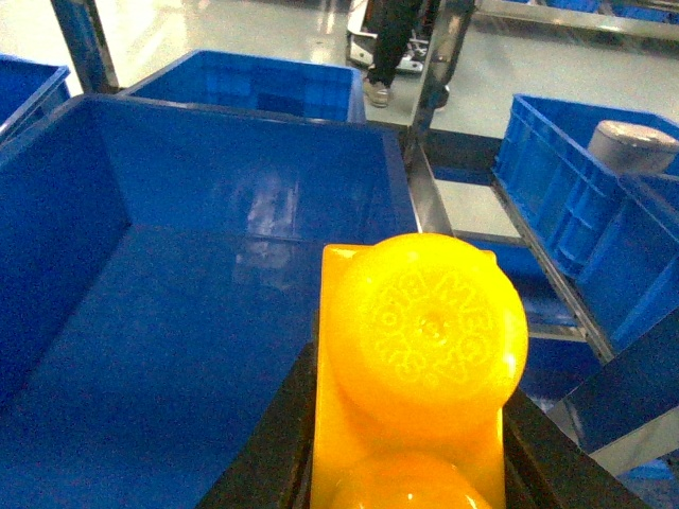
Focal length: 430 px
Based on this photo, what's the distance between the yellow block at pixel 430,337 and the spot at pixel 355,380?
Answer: roughly 1.3 centimetres
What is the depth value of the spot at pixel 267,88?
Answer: roughly 85.8 centimetres
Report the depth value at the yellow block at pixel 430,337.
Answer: roughly 6.4 centimetres
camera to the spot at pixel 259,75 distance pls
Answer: roughly 84.6 centimetres
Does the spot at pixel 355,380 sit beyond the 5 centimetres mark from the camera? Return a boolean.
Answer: true
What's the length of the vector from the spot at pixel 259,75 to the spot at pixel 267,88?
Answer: roughly 2.8 centimetres
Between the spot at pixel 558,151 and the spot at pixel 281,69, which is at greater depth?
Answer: the spot at pixel 281,69
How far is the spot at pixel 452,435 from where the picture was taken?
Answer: roughly 6.8 centimetres
